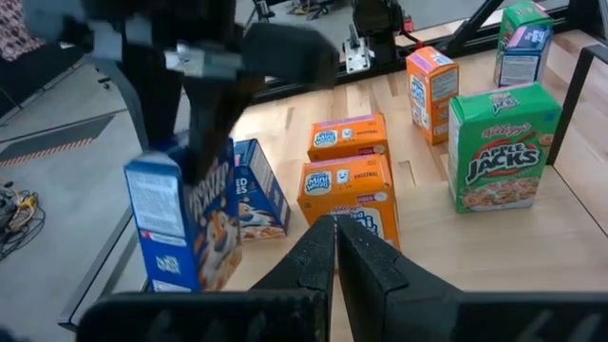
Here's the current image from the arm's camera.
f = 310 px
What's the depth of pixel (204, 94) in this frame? Approx. 0.174 m.
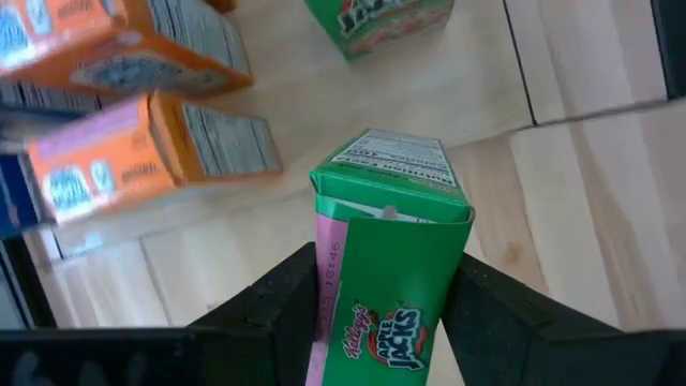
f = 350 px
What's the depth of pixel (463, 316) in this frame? Approx. 0.083 m.
